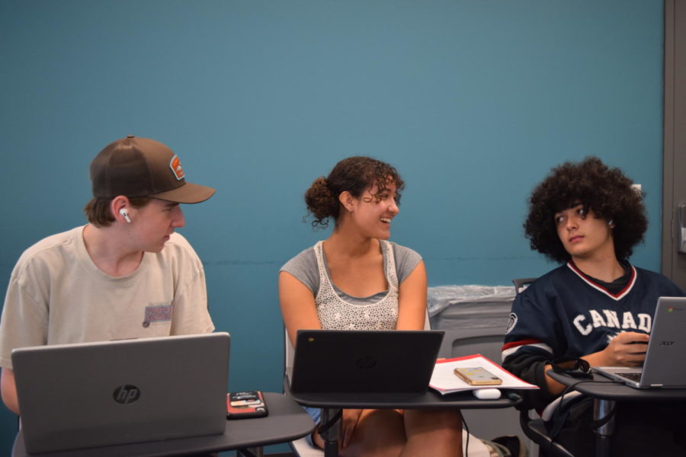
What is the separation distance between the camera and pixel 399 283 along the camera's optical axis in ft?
7.09

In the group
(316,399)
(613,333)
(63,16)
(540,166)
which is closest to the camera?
(316,399)

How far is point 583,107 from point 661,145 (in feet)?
1.53

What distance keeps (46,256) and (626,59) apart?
9.26 feet

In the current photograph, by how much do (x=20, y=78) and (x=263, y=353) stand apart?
157cm

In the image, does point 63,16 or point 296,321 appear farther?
point 63,16

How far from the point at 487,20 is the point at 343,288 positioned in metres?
1.63

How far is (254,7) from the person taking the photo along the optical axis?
2693mm

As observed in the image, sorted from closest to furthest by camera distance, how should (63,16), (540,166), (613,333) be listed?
(613,333)
(63,16)
(540,166)

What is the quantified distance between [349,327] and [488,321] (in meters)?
0.94

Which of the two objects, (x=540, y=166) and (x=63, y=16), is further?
(x=540, y=166)

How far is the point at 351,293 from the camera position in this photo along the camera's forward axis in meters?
2.10

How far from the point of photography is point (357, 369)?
1.46 m

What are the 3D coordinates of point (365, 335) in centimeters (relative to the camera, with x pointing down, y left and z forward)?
(25, -5, 141)

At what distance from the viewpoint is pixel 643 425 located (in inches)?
64.9

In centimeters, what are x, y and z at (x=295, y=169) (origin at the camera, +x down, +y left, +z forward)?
(-27, 22, 275)

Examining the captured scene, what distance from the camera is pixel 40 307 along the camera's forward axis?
157cm

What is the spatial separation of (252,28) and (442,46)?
904 millimetres

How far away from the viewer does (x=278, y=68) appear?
2.73 metres

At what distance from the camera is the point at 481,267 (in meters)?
2.96

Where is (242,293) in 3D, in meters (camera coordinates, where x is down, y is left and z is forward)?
(0.30, 0.46, 2.74)

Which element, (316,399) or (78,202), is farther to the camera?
(78,202)

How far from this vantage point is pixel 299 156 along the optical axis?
108 inches
